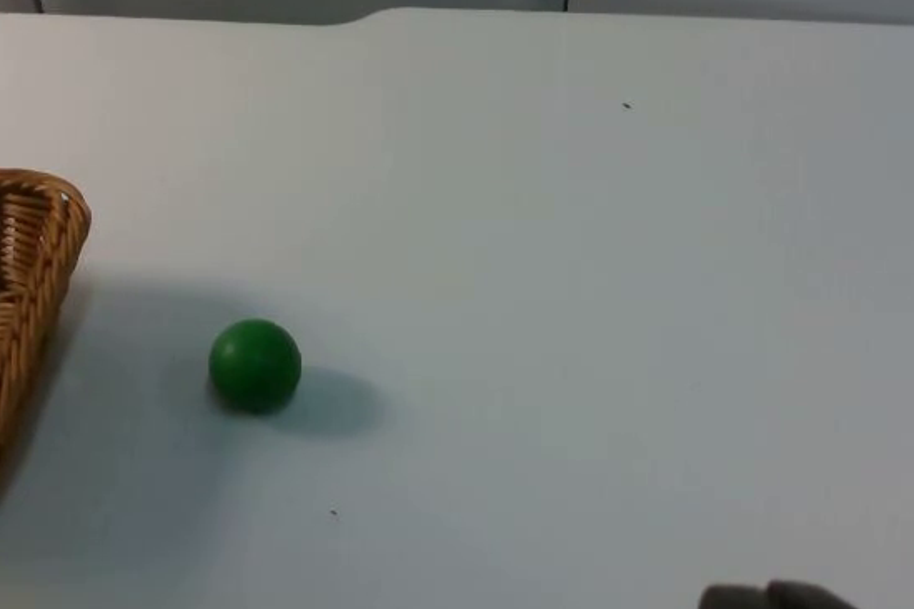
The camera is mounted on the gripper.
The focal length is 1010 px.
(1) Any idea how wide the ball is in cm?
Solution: 4.4 centimetres, roughly.
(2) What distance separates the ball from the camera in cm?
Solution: Estimated at 46.5 centimetres.
